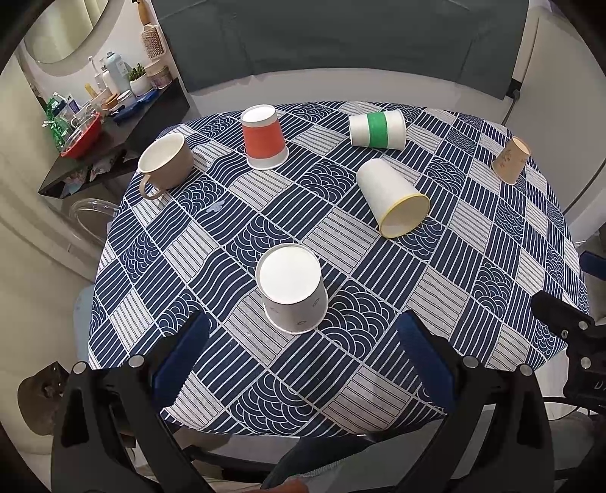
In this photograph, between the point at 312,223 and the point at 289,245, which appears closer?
the point at 289,245

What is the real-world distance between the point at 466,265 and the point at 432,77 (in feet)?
2.21

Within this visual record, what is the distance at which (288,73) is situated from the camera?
1.885 ft

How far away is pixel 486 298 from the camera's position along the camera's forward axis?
244 mm

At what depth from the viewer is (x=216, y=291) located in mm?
281

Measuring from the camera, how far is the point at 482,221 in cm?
29.7

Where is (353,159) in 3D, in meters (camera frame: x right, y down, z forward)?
(0.087, -0.148, 0.367)

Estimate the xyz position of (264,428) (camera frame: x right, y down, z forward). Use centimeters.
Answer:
(-4.2, 20.2, 20.0)

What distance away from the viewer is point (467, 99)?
1.855ft

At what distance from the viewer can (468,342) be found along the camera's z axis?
0.727ft

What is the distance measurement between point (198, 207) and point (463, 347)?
1.406 ft

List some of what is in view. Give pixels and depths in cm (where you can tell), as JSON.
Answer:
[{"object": "beige mug", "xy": [165, 165], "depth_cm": 31.5}, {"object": "orange cup", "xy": [264, 137], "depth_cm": 32.2}, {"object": "dark shelf", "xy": [114, 129]}, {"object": "grey sofa", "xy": [341, 42]}, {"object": "white paper cup", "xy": [292, 290], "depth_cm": 18.3}, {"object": "green-banded cup", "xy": [377, 129], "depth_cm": 33.0}]

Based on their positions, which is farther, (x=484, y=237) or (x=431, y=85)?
(x=431, y=85)

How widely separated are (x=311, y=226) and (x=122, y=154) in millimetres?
706

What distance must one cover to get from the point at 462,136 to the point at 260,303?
542 mm

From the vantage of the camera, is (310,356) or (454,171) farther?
(454,171)

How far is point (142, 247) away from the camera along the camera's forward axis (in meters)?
0.32

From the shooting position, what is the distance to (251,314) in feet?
0.87
